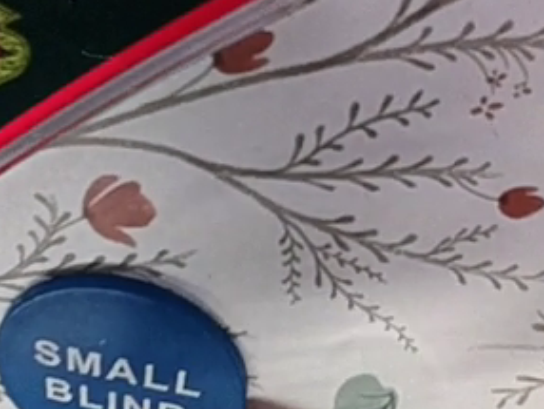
- I'm trying to figure out if the point at (162, 50) or the point at (499, 406) is closer to the camera. Which? Use a full sentence.
- Of the point at (162, 50) and the point at (499, 406), the one in front from the camera's view is the point at (162, 50).
- I'm trying to figure out if the point at (328, 50) or the point at (141, 322) is closer to the camera. Which? Use a full sentence.
- Of the point at (328, 50) and the point at (141, 322), the one in front from the camera's view is the point at (328, 50).
- Does the point at (244, 242) fall at a range of less than 20 cm from the camera?
- yes
- If you measured straight from the point at (280, 33) to the point at (141, 322) with a ruler, what would you get? Use a full sentence.
- The distance of the point at (280, 33) from the point at (141, 322) is about 5.2 cm.
